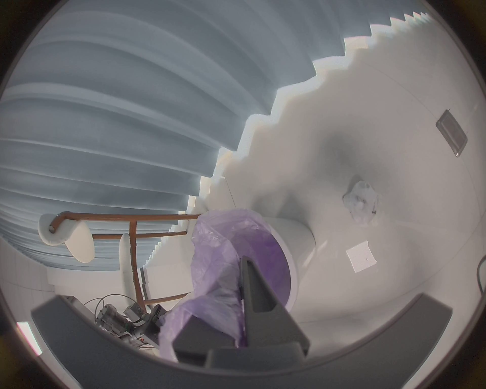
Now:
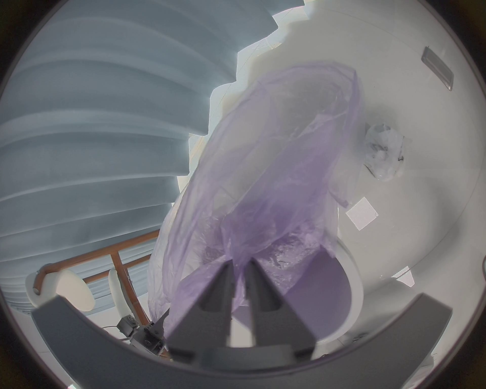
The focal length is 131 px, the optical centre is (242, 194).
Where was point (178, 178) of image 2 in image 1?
[201, 177]
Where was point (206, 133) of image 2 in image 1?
[235, 150]
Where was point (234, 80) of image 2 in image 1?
[268, 114]
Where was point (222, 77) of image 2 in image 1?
[259, 109]
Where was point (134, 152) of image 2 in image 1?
[175, 148]
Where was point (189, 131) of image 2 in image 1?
[222, 144]
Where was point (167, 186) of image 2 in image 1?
[191, 181]
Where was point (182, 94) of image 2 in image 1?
[225, 114]
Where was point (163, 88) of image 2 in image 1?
[211, 106]
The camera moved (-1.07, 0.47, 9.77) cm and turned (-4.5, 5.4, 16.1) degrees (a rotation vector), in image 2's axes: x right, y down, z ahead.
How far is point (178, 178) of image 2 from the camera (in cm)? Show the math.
Match in image 1: (201, 177)
Lens distortion: small
Corrected for the turn = (201, 177) rotated by (4.5, -5.4, -16.1) degrees = (182, 180)
Disparity in x = 182 - 178 = 4 px, too small to triangulate
Depth by eye ~ 60.5 cm
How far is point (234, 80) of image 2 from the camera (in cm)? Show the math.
Match in image 1: (268, 114)
Lens distortion: too large to triangulate
Depth by eye ~ 33.3 cm
